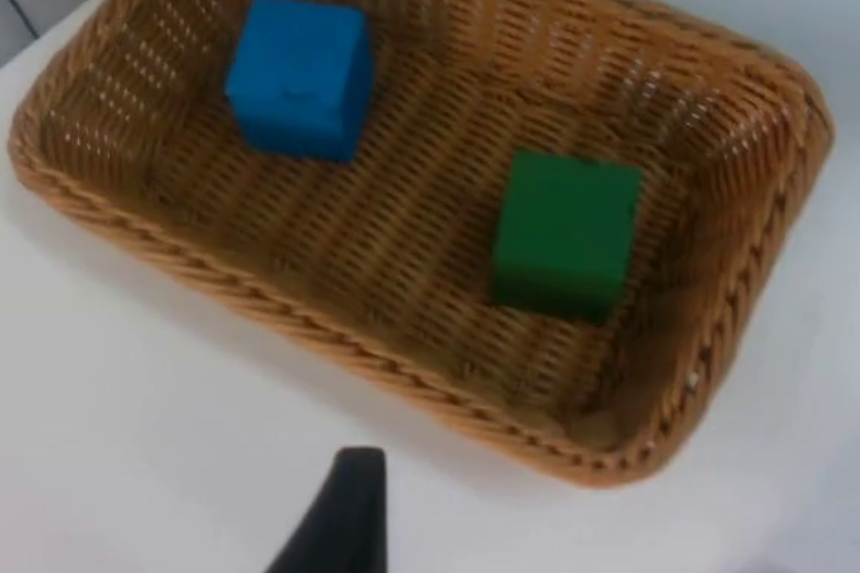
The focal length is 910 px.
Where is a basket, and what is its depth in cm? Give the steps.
Pixel: (99, 168)
Opposite edges: (100, 6), (755, 305)
Span in pixels = √((755 − 100)² + (305 − 6)²) = 720 px
Real span ≈ 29.4 cm
Depth = focal length × real span / span in pixels = 910 × 29.4 / 720 = 37.2 cm
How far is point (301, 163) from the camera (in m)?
0.430
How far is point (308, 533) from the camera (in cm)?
9.1
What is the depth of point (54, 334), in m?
0.413
